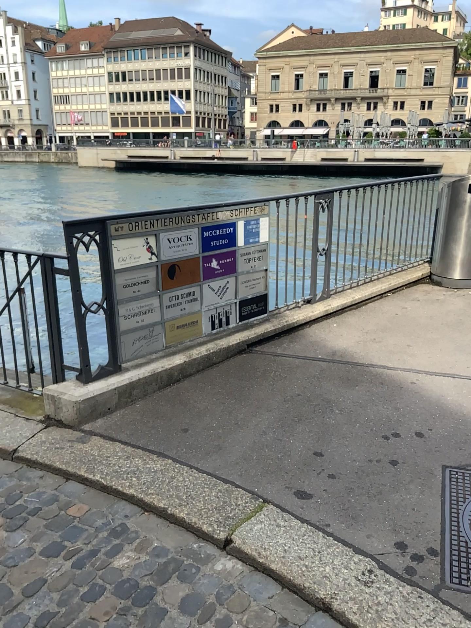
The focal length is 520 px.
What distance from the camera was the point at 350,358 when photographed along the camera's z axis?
3.83m

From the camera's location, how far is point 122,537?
2273 millimetres

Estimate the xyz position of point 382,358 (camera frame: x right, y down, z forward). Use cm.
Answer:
(108, 37, 381)

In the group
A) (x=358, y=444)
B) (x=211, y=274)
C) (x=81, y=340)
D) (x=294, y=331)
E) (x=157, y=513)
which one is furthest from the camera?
(x=294, y=331)

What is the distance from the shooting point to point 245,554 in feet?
7.02

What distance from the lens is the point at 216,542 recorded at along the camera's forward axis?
223cm

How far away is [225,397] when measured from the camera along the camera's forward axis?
3328 mm

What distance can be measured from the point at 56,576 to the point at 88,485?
0.60 m

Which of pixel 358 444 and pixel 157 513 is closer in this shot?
pixel 157 513

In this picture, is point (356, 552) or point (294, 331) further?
point (294, 331)

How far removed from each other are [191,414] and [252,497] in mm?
830

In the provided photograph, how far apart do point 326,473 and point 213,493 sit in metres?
0.56

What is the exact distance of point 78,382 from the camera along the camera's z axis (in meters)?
3.24

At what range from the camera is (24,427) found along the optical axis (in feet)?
10.3

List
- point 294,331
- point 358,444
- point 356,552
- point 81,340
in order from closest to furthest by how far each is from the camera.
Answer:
point 356,552, point 358,444, point 81,340, point 294,331

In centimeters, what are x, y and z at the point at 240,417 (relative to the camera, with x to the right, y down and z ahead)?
(3, 65, 311)

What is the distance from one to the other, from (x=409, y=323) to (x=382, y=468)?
6.90 feet

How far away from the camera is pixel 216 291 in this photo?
3.83 meters

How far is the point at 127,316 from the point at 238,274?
3.22 feet

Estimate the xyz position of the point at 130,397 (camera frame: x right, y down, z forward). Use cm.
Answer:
(-67, 58, 335)

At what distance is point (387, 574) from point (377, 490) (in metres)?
0.50

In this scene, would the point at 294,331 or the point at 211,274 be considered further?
the point at 294,331

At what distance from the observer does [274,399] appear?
10.8 ft
